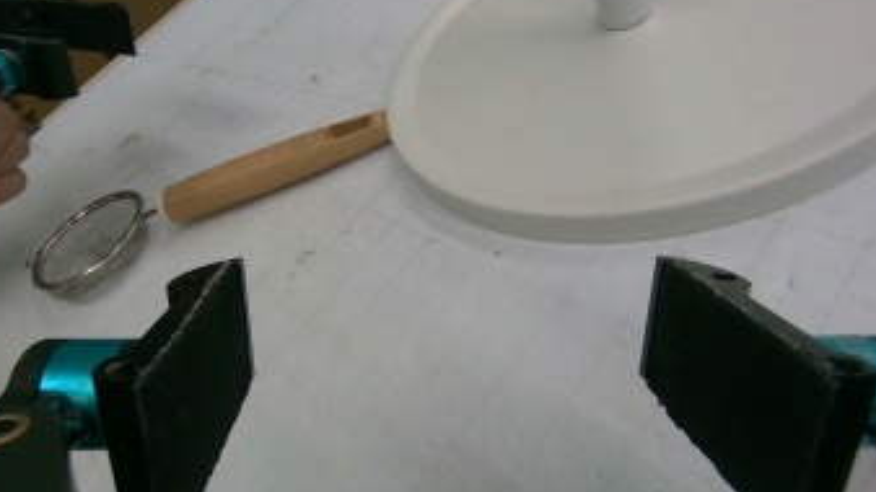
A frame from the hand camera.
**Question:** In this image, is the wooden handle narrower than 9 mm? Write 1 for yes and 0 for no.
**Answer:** 0

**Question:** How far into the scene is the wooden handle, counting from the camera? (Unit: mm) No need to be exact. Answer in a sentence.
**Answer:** The camera is 257 mm from the wooden handle.

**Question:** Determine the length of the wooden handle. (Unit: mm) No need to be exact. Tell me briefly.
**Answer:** close to 116 mm

